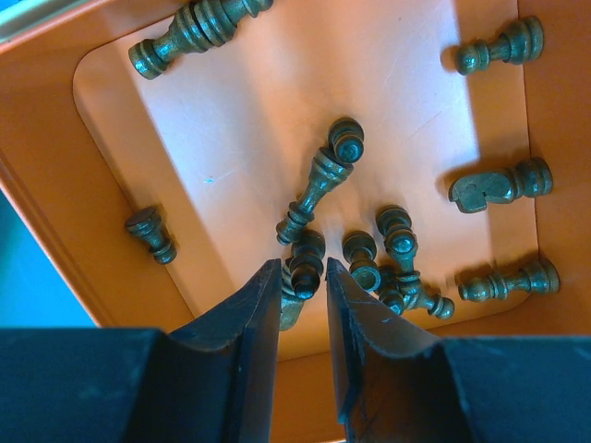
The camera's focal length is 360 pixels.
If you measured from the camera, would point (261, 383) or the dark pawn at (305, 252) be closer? Point (261, 383) sits closer.
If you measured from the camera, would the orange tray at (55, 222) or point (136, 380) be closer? Point (136, 380) sits closer.
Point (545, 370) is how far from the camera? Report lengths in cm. 3.2 cm, roughly.
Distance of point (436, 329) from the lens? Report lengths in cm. Depth: 19.6 cm.
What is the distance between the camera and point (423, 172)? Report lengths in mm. It's roughly 162 mm from the lens.
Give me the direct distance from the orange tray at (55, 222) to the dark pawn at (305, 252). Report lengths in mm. Roughly 98 mm in a straight line.
